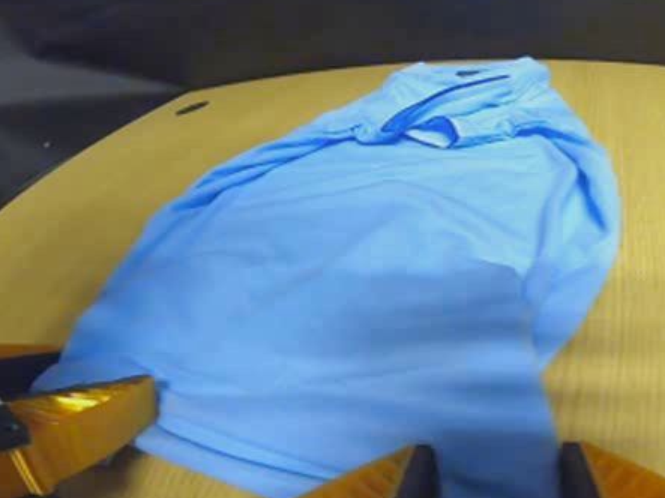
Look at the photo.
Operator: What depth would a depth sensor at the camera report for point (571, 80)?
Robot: 44.2 cm
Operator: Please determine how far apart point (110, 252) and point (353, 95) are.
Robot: 35.0 cm
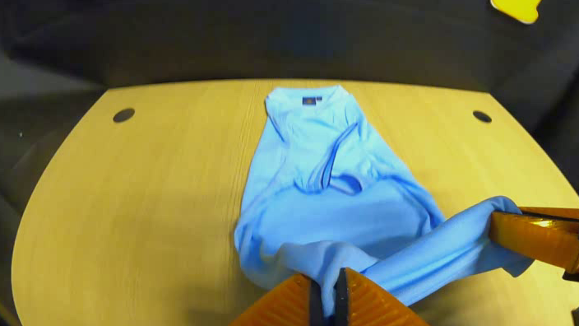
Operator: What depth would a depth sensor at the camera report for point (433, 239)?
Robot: 14.6 cm
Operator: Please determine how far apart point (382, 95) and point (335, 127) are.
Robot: 18.5 cm
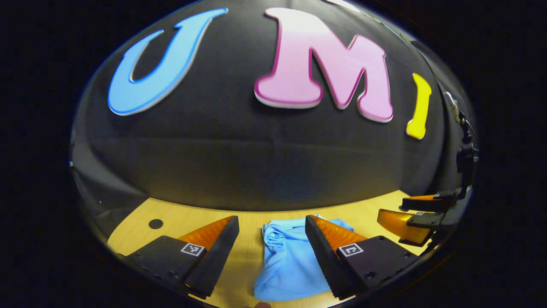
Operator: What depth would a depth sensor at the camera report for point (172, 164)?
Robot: 23.0 cm
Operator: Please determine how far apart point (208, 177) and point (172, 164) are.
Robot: 9.0 cm
